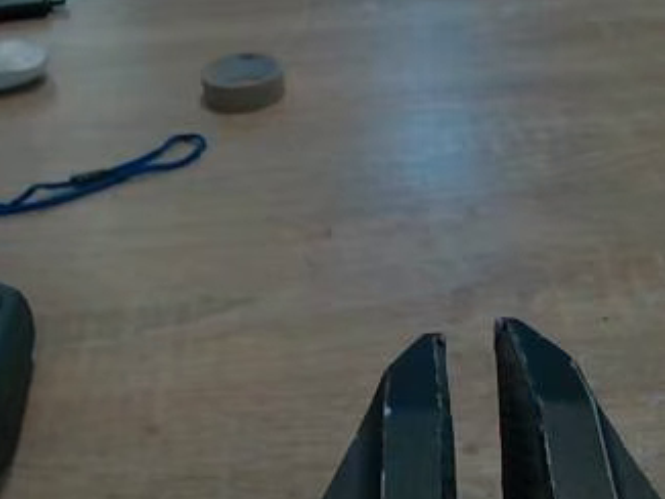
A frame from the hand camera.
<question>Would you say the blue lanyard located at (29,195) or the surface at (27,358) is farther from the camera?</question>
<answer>The blue lanyard located at (29,195)</answer>
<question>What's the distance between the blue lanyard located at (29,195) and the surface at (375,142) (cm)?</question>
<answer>About 18.0 centimeters</answer>
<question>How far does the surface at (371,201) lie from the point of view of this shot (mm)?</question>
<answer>About 415 millimeters</answer>
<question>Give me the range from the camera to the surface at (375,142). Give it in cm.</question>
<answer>About 46.6 centimeters</answer>
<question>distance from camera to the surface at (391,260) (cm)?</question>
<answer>About 37.4 centimeters</answer>
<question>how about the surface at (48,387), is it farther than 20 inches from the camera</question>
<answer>No</answer>
